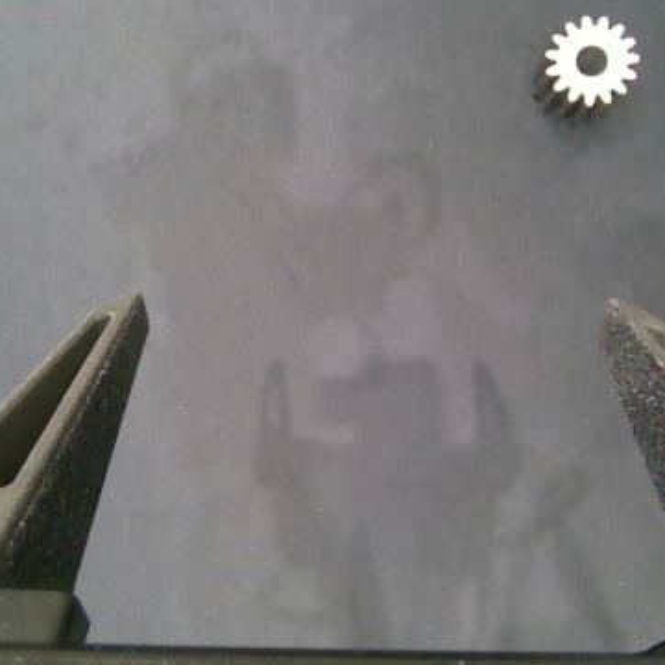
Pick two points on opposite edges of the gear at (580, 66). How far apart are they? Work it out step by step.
Real size ~ 4.0 cm
Edges: (547, 50), (624, 88)
Apparent size = sqrt((624 - 547)**2 + (88 - 50)**2) = 86 px
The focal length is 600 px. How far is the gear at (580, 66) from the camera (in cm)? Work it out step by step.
Distance from the camera = focal length * real size / apparent size = 600 * 4.0 / 86 = 27.9 cm
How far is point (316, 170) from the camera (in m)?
0.313
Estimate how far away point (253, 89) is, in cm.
31.5
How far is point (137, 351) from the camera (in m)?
0.120
